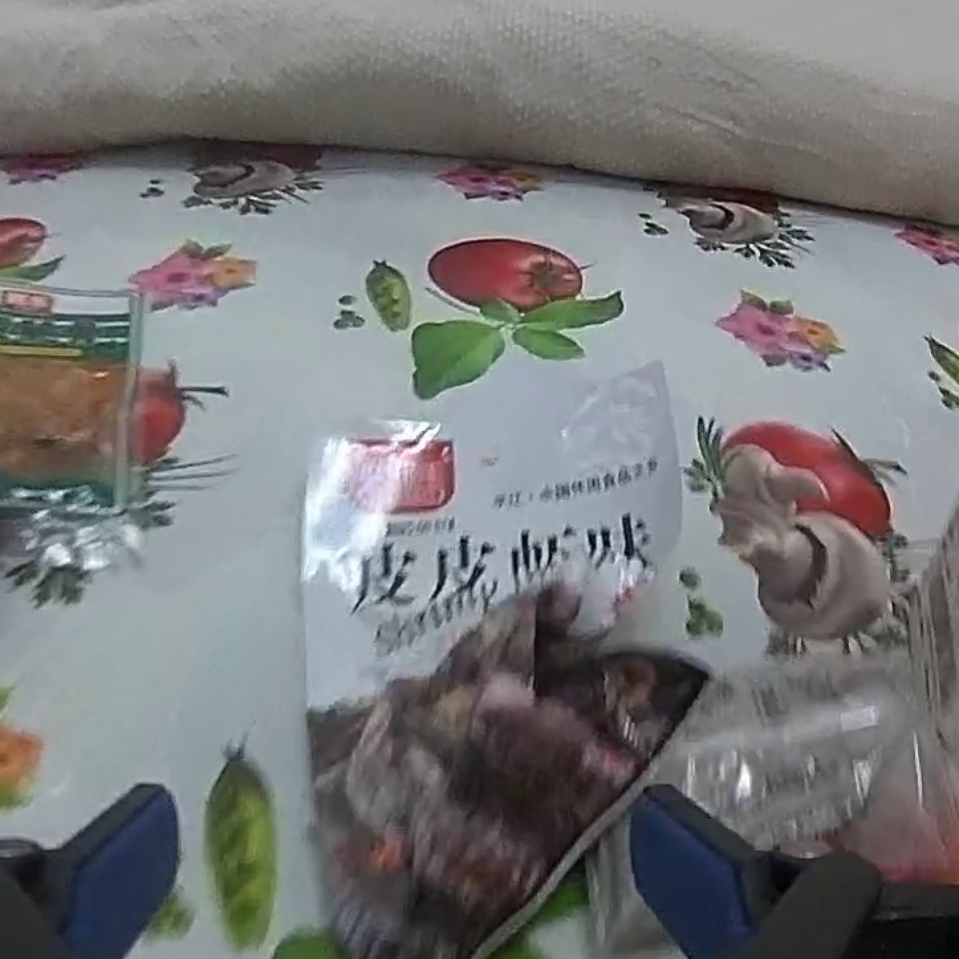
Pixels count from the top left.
**Question:** Of the two, the green-topped packet at (25, 383) and the silver shrimp snack packet at (482, 675), which one is farther back?
**Answer:** The green-topped packet.

**Question:** teleop here, will the silver shrimp snack packet at (482, 675) fit between the pads at 50 mm open? Return a boolean.
**Answer:** False

**Question:** How far away does the grey blanket at (389, 39) sit from the point where this was shot? I need it in millimeters.
**Answer:** 464 mm.

